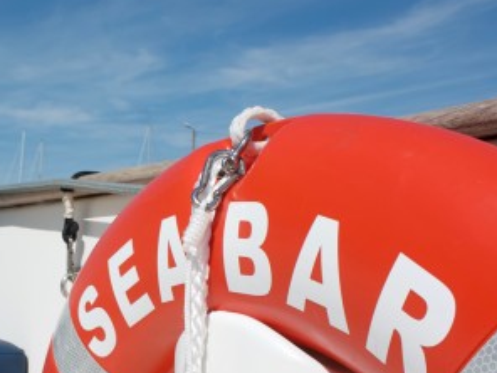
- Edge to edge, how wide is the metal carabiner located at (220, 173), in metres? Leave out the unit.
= 0.03
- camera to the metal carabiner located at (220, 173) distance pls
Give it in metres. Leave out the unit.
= 1.35
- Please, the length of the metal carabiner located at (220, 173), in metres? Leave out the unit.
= 0.09
